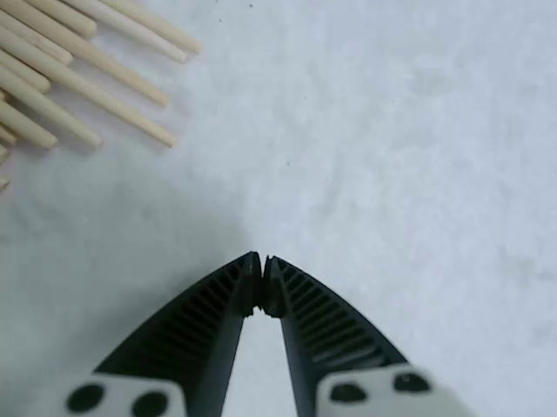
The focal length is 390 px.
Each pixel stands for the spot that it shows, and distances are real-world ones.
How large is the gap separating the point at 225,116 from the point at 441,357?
0.12 meters

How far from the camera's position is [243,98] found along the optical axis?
143 millimetres

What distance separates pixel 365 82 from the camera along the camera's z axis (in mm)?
154

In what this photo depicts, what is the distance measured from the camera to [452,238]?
6.23 inches

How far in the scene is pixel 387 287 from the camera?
15.1 cm

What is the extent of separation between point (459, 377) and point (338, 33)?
0.468 ft

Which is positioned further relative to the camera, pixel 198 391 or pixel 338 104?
pixel 338 104

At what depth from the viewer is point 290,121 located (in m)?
0.15

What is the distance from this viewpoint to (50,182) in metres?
0.13

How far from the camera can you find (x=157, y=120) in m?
0.14

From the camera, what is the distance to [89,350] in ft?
0.41

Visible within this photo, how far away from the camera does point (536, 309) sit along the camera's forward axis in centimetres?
16.5

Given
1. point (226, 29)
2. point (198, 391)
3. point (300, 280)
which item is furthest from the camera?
point (226, 29)

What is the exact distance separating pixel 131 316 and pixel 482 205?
14.1 cm

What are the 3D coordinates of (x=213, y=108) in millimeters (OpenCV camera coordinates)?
(-26, -36, 140)

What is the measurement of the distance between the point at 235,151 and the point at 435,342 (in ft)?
0.35

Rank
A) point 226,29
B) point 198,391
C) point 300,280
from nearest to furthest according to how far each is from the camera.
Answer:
point 198,391 < point 300,280 < point 226,29

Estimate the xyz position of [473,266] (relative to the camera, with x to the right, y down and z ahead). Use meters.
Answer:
(0.075, 0.023, 0.159)

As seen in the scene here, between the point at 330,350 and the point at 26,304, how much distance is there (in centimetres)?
9.8

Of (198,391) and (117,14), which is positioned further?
(117,14)

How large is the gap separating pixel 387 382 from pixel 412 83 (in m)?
0.12

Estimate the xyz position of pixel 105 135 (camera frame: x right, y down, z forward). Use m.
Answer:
(-0.061, -0.025, 0.132)

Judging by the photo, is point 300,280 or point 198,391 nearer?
point 198,391
